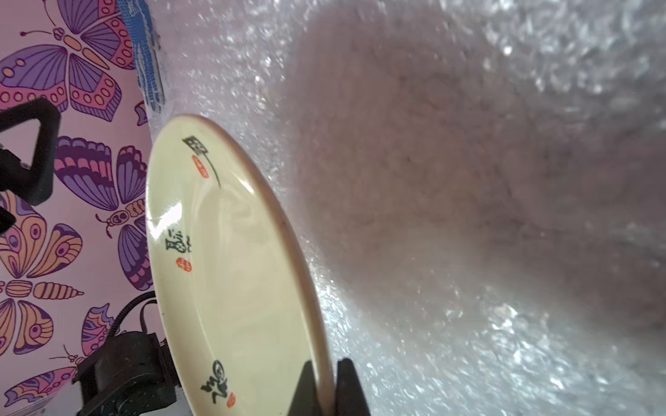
I'm wondering how far pixel [594, 208] is from pixel [372, 67]. Use centimeters.
Answer: 9.2 centimeters.
How far away from the viewer does pixel [594, 208] sit in centimeters?
Answer: 8.7 centimeters.
Find the real distance, not the image one, between pixel [153, 213] and pixel [91, 378]. Use centimeters.
Answer: 30.6 centimeters.
How much is the distance from pixel [641, 236] to pixel [189, 361] in centimeters?
Answer: 20.5 centimeters.
From where this photo was taken, how far away is pixel [91, 378] in centimeters?
Answer: 34.9 centimeters.
distance camera pixel [641, 236]
Use centimeters.
Answer: 8.2 centimeters.
Check if pixel [153, 213] is closer to camera than pixel [372, 67]. Write 1 for yes and 0 for no.
Answer: 0
What's the z-distance of pixel [189, 361] from the camera in centimeters?
Answer: 17.9 centimeters.
